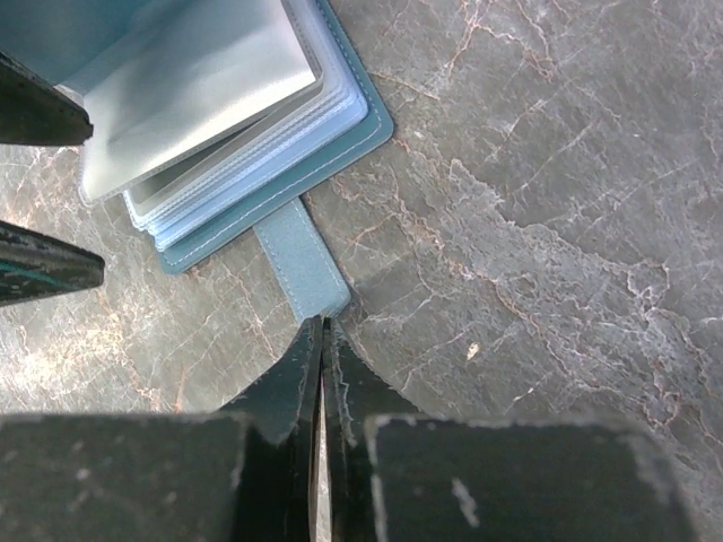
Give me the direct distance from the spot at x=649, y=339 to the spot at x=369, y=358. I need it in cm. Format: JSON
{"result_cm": 8.3}
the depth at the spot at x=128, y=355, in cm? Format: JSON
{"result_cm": 20.1}
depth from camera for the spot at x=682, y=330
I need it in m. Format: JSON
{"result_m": 0.140}
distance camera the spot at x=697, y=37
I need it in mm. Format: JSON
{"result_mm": 136}
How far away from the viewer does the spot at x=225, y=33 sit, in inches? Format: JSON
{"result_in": 6.0}
